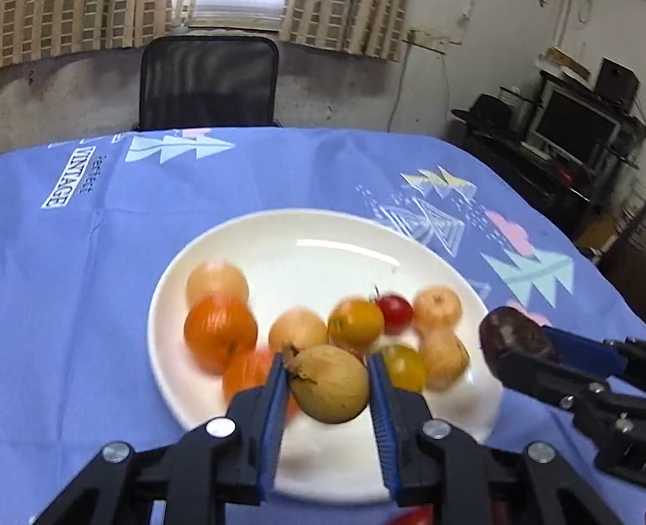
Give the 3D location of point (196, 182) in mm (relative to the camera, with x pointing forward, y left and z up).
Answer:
(387, 149, 94)

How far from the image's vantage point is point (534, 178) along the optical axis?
1165mm

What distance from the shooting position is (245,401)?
0.300 ft

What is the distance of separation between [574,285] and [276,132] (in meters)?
0.49

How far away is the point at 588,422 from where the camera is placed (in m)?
0.08

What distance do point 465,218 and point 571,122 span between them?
1414 mm

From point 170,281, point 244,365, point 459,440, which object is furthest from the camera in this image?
point 170,281

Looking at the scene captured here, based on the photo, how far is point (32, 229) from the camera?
27.2 centimetres

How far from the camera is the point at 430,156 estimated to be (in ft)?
1.84

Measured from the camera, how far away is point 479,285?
34.0 cm

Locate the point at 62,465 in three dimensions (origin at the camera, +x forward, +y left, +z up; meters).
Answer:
(0.135, 0.152, -0.116)

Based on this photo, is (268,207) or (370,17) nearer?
(268,207)

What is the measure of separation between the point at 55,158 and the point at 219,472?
52.9 cm

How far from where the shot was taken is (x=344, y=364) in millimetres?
106

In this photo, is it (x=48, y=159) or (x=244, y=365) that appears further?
(x=48, y=159)

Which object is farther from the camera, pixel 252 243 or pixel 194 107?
pixel 194 107

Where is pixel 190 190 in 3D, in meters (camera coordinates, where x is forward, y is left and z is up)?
(0.373, 0.150, 0.083)

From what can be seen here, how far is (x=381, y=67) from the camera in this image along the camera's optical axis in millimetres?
1255

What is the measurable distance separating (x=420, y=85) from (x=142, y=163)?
1320 mm

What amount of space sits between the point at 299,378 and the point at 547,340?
105mm

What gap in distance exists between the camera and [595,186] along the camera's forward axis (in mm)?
1117

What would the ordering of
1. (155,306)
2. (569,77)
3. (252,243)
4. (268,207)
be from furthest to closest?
(569,77) > (268,207) > (252,243) > (155,306)

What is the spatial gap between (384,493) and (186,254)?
20.6 centimetres
